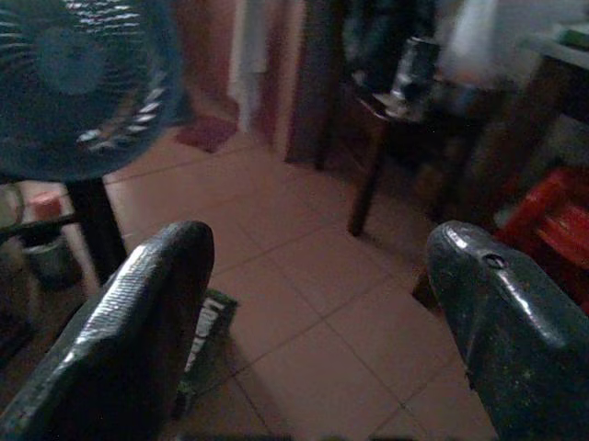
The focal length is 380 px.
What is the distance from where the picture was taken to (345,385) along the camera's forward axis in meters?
0.834

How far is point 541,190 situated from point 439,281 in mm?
836

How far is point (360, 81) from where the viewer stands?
1.111 m

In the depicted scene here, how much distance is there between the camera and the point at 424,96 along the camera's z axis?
943 mm

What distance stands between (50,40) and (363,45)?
920 mm

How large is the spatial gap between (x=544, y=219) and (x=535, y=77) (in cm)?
28.5

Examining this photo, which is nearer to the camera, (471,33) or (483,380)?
(483,380)

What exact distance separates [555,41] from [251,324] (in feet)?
2.620

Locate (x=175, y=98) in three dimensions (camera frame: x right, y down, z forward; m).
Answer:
(-0.139, -0.139, 0.438)

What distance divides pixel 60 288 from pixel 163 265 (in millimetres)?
956

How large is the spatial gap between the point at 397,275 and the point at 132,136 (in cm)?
84.9

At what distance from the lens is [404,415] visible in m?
0.811

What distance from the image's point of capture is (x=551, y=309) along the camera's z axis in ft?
0.204

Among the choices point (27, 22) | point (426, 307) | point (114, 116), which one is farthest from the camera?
point (426, 307)

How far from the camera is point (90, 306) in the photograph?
62 mm

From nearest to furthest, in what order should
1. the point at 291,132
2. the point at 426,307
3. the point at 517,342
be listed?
the point at 517,342 → the point at 426,307 → the point at 291,132

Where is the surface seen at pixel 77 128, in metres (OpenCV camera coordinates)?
(-0.218, -0.091, 0.380)

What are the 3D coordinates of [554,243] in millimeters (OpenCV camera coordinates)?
(507, 50, 730)

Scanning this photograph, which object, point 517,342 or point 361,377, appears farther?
point 361,377

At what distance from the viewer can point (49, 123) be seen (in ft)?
1.189

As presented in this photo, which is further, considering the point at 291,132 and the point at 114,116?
the point at 291,132

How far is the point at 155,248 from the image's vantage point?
7.6 centimetres

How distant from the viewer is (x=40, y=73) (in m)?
0.337
